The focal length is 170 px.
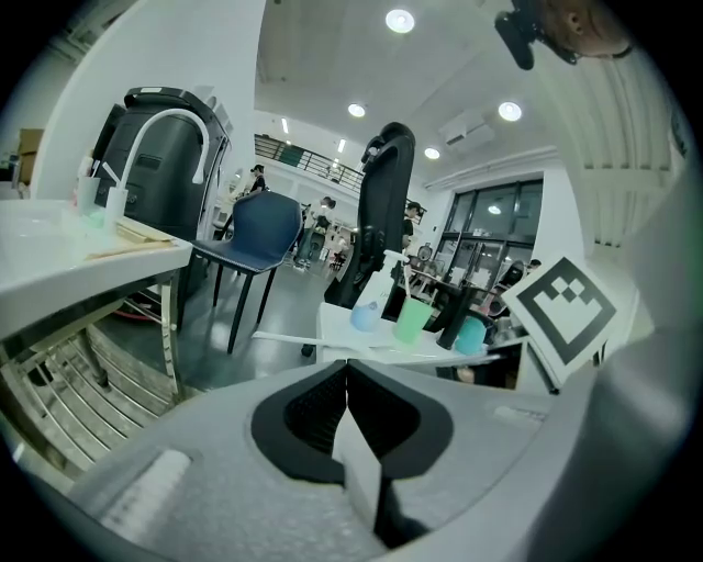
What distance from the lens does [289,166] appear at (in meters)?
4.656

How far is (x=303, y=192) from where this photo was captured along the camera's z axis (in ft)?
16.671

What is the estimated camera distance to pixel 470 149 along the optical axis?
11.983ft

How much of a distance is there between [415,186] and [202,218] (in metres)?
6.933

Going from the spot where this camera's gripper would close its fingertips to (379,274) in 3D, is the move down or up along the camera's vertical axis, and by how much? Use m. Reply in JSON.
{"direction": "up", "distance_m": 0.061}

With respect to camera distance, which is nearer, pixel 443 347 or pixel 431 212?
pixel 443 347

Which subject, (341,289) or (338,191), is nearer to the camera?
(341,289)

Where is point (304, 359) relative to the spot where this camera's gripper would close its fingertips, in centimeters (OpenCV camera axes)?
(-24.8, 39.0, 73.0)

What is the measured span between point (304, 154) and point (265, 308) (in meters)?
5.802

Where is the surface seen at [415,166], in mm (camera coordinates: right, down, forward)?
(2552, -4291, 5334)

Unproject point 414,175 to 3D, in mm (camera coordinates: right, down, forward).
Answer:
(2658, -4189, 5771)

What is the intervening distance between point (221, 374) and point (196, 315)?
1.402ft

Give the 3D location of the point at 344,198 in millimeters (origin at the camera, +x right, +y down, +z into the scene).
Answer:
(-146, -2809, 5406)

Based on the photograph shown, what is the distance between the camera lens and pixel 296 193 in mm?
5003

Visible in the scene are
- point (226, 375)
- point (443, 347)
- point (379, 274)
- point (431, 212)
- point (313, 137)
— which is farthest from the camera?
point (431, 212)

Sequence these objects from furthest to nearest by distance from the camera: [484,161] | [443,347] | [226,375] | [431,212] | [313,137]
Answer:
[431,212]
[313,137]
[484,161]
[226,375]
[443,347]

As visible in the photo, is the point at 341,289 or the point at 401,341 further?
the point at 341,289

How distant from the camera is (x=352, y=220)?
5.701 metres

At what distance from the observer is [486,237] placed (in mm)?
4042

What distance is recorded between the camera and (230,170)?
88.69 inches

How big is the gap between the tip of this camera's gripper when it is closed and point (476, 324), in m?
0.466

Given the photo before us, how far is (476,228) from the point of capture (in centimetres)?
448.1

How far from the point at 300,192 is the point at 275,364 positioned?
5.591 m

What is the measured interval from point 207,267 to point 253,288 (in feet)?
1.473

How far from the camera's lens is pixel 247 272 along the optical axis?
23.68 inches

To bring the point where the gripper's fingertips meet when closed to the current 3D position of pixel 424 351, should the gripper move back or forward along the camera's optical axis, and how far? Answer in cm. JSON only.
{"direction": "forward", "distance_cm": 22.5}

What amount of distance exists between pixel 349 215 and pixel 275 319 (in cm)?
523.1
